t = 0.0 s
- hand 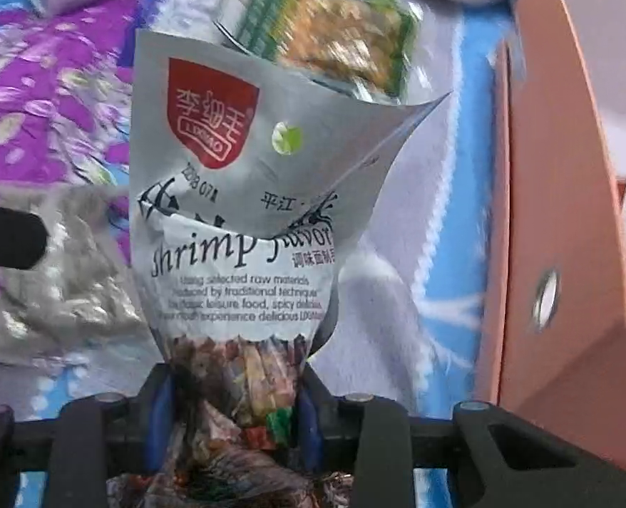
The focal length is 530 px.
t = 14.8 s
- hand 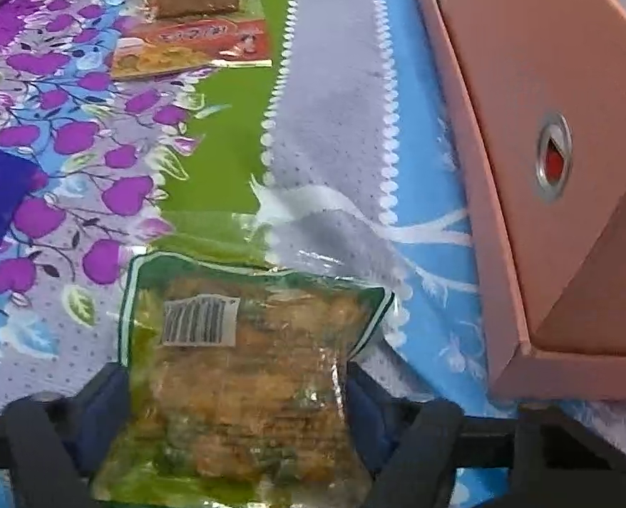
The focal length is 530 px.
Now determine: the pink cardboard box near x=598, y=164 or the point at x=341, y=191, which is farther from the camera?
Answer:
point at x=341, y=191
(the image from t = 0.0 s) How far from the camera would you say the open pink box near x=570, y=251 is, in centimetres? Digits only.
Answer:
18
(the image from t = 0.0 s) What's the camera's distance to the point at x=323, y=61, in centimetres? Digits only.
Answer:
36
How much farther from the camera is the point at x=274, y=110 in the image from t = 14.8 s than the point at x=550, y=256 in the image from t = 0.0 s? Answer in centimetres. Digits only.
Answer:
6
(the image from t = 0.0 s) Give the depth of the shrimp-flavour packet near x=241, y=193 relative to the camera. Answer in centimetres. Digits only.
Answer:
13
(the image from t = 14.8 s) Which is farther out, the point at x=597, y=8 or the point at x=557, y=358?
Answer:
point at x=557, y=358
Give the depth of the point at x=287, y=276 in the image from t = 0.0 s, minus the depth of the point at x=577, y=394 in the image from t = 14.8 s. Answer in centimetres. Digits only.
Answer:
-4
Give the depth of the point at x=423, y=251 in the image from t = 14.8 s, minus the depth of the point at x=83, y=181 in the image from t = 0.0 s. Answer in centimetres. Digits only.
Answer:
-5
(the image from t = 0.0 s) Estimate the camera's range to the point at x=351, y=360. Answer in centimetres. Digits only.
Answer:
24
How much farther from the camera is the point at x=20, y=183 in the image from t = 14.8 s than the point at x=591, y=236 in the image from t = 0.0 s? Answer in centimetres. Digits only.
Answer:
4
